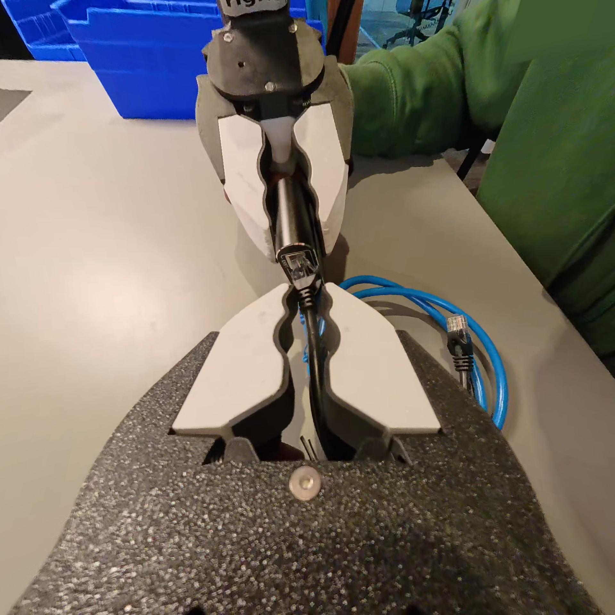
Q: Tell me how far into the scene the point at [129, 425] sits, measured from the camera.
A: 63 mm
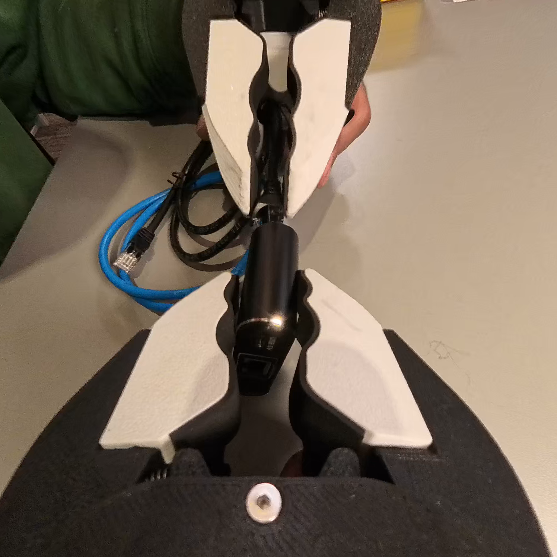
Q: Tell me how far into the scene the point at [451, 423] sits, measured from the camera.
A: 66 mm
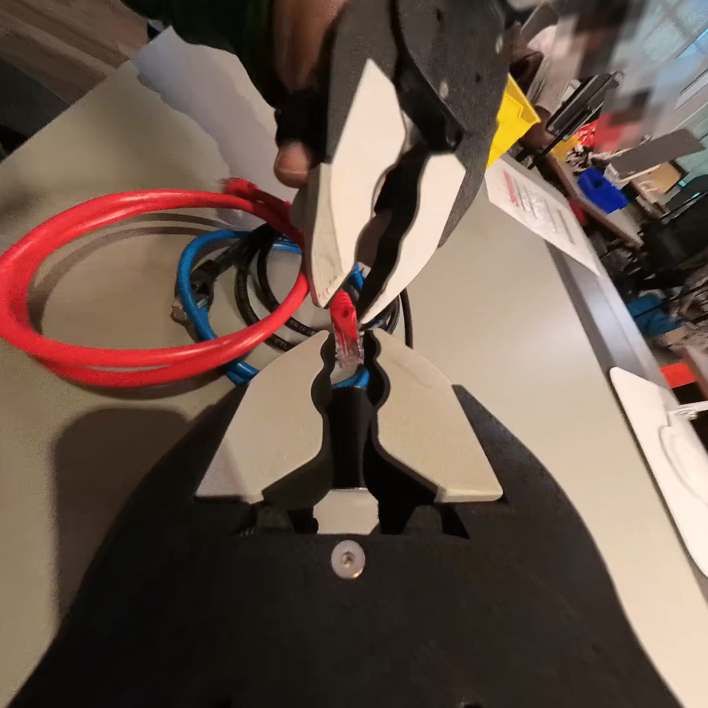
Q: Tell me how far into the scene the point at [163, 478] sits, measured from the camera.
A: 67 mm
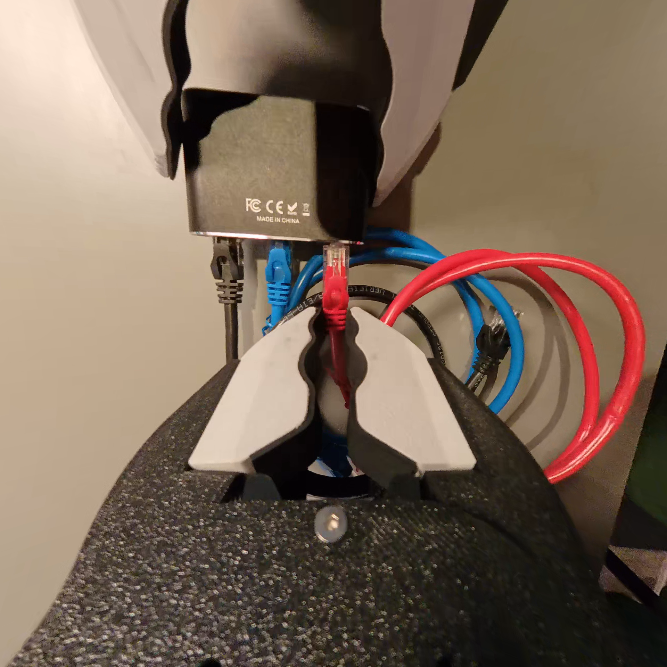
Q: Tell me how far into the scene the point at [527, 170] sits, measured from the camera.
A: 149 mm
